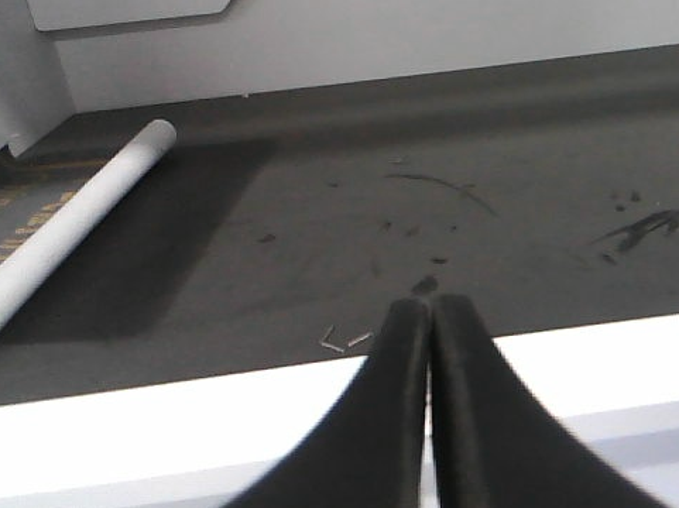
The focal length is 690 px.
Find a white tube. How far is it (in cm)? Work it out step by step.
Position in the image: (35, 260)
Endpoints: (59, 209), (86, 234)
Apparent size = sqrt((86 - 59)**2 + (234 - 209)**2) = 37 px
Actual size ~ 3.0 cm
Distance = focal length * actual size / apparent size = 690 * 3.0 / 37 = 55.9 cm
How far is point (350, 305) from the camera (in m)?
0.48
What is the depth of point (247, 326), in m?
0.47
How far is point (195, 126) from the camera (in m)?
0.93
